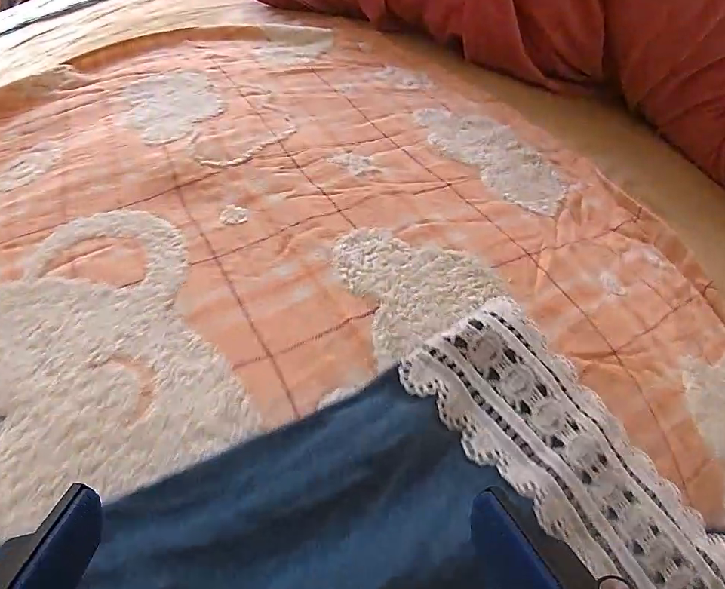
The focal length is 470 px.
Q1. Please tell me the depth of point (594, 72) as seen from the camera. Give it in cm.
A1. 46.4

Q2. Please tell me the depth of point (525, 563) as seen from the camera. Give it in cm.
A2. 8.0

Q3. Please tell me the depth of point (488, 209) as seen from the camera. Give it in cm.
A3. 29.3

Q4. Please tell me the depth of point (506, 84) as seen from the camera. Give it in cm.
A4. 47.3

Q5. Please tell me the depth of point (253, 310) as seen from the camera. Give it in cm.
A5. 22.0

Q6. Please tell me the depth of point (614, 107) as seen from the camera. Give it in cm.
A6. 50.1

